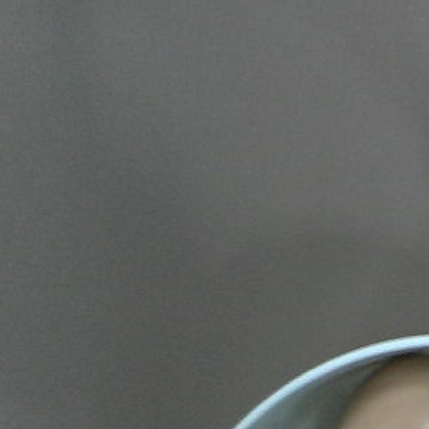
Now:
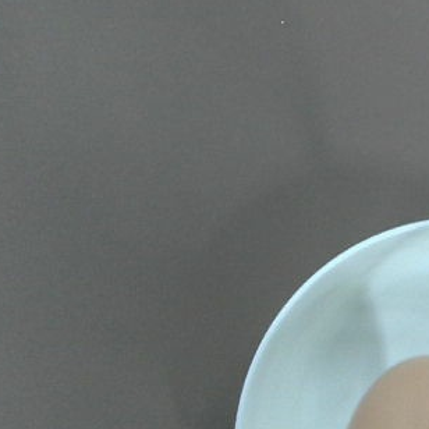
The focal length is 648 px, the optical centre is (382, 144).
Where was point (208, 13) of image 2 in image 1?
[150, 37]
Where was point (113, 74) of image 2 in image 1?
[34, 114]
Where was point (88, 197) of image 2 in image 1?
[3, 266]
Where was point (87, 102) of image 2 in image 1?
[2, 149]
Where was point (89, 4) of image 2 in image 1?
[6, 27]
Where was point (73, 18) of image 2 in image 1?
out of view
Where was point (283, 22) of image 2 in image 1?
[242, 50]
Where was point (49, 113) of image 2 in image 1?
out of view
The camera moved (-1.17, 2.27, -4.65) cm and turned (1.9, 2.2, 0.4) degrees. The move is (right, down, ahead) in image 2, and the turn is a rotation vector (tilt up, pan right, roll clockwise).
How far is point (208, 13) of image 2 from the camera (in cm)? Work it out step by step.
In image 1: (150, 37)
Lens distortion: small
Corrected for the turn = (150, 37) rotated by (-1.9, -2.2, -0.4) degrees = (122, 59)
Disparity in x = 122 - 208 = -86 px
Pixels from centre = 122 - 382 = -260 px
Depth = (focal length * move right - pixels from centre * move ahead) / disparity = (648 * (-1.17) - (-260) * (-4.65)) / (-86) = (-758.16 - 1209) / (-86) = -1967.16 / (-86) = 22.9 cm
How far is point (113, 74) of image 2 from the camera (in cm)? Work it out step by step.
In image 1: (34, 114)
Lens distortion: small
Corrected for the turn = (34, 114) rotated by (-1.9, -2.2, -0.4) degrees = (1, 138)
Disparity in x = 1 - 113 = -112 px
Pixels from centre = 1 - 382 = -381 px
Depth = (focal length * move right - pixels from centre * move ahead) / disparity = (648 * (-1.17) - (-381) * (-4.65)) / (-112) = (-758.16 - 1771.65) / (-112) = -2529.81 / (-112) = 22.6 cm
